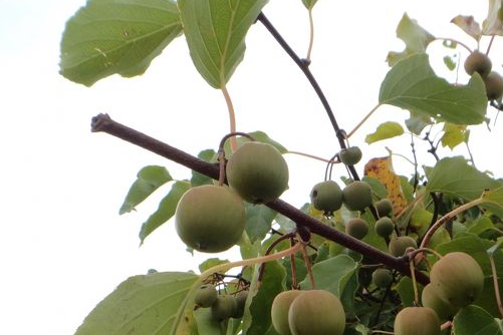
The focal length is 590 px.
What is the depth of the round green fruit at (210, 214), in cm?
19.7
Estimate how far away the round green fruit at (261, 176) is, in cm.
20.3
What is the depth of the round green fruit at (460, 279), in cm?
22.7
